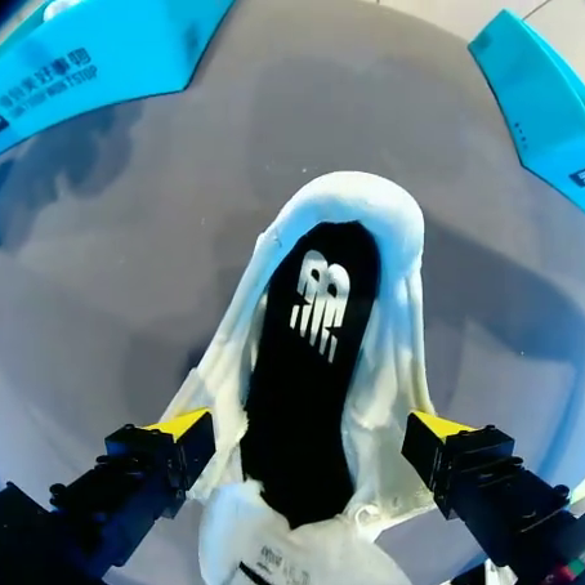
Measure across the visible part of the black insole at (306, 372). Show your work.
Real size ≈ 5.6 cm
Edge pixels: (254, 365), (351, 378)
Apparent size = √((351 − 254)² + (378 − 365)²) = 98 px
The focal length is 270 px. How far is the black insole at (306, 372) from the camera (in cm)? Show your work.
Distance from the camera = focal length × real size / apparent size = 270 × 5.6 / 98 = 15.4 cm
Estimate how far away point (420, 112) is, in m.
0.209
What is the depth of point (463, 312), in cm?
21.6
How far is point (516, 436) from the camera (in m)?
0.241
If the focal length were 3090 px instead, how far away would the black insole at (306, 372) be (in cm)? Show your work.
Distance from the camera = focal length × real size / apparent size = 3090 × 5.6 / 98 = 176.6 cm
